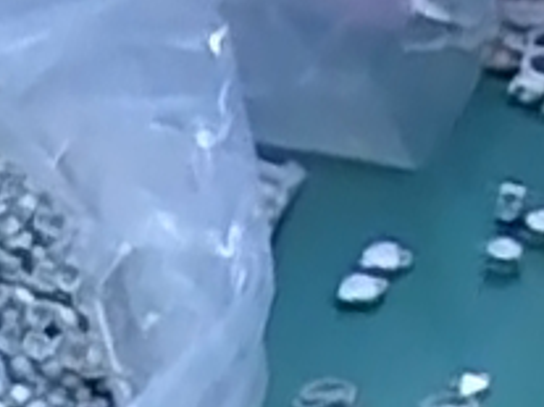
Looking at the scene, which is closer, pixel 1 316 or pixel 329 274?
pixel 1 316

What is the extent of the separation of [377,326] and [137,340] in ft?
0.32

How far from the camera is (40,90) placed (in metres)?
0.56

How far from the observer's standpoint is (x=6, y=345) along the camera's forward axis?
500mm

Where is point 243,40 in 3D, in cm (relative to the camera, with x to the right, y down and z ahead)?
(-1.0, -5.3, 57.3)

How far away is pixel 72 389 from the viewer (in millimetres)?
497

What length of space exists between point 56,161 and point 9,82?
0.03m

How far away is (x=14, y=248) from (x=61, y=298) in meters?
0.02

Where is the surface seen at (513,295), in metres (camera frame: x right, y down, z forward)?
(0.079, 0.030, 0.566)

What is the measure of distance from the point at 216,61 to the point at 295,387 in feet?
0.34

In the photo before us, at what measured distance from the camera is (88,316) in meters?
0.51

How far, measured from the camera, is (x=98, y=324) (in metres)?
0.50

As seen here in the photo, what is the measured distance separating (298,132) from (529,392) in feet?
0.45

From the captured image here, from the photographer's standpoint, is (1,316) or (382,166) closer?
(1,316)

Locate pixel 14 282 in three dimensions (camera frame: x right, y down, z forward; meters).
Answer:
(-0.076, 0.023, 0.507)

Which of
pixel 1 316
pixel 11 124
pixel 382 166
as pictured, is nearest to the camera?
pixel 1 316

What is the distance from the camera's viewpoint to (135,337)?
1.614 feet

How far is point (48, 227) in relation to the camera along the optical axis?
52.0 centimetres

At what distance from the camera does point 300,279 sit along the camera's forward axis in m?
0.57

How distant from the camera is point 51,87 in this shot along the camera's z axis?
55.7 centimetres

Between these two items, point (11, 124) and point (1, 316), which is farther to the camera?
point (11, 124)

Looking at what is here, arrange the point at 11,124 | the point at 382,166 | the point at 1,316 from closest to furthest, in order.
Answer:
the point at 1,316 → the point at 11,124 → the point at 382,166
